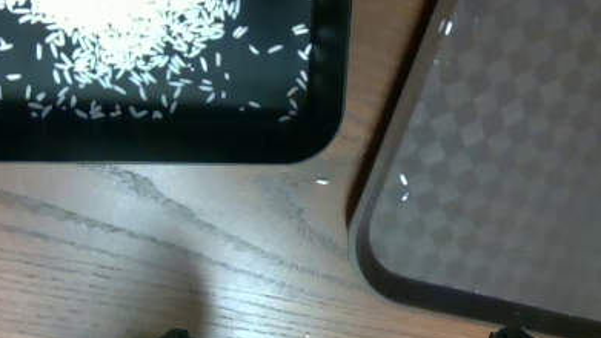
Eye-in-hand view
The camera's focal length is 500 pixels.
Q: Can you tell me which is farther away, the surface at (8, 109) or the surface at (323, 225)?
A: surface at (323, 225)
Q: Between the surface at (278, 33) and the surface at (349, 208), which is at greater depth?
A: surface at (349, 208)
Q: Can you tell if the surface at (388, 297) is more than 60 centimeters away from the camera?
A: nope
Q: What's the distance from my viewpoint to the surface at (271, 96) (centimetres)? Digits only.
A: 24.5
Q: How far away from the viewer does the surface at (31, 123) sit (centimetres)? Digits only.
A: 23.5
